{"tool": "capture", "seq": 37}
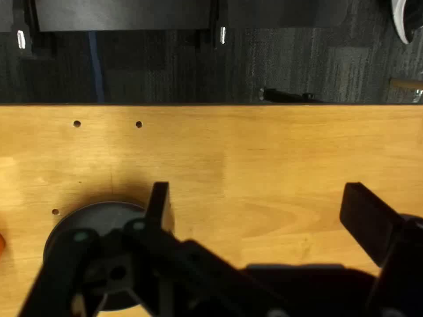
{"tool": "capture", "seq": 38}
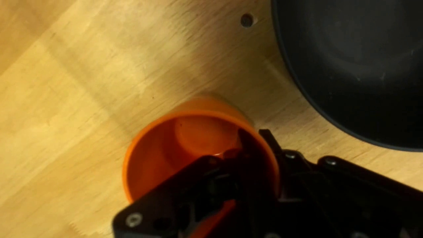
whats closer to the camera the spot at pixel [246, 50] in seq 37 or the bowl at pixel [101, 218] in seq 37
the bowl at pixel [101, 218] in seq 37

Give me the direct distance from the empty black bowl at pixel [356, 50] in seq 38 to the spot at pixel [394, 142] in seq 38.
75 mm

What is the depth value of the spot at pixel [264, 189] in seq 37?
516 mm

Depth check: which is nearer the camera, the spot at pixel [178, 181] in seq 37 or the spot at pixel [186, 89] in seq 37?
the spot at pixel [178, 181] in seq 37

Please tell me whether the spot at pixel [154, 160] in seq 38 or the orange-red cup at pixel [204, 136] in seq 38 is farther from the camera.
the orange-red cup at pixel [204, 136] in seq 38

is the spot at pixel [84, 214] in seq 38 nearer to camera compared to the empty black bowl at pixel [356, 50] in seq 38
no

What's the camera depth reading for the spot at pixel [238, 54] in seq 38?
183 mm

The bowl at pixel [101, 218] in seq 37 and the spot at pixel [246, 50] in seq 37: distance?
965 mm

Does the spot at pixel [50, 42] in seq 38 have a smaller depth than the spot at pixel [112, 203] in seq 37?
yes

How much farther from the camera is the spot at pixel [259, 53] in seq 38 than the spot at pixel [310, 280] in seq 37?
90 mm

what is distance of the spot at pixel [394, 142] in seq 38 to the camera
132 mm

